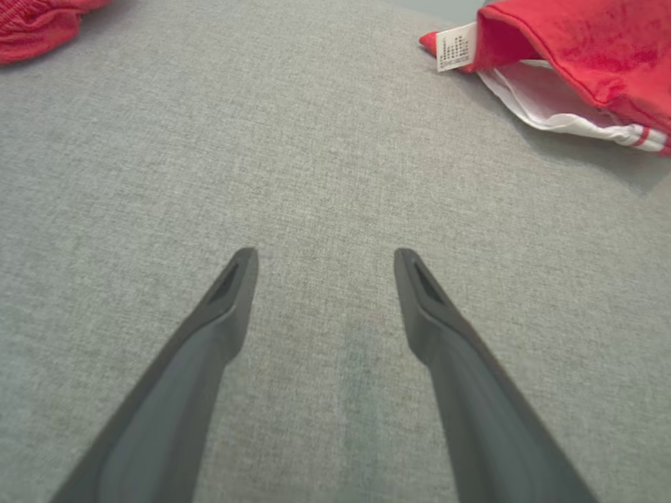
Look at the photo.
[request] width of the small white label? Answer in a sentence.
[reply] I'd estimate 1.0 inches.
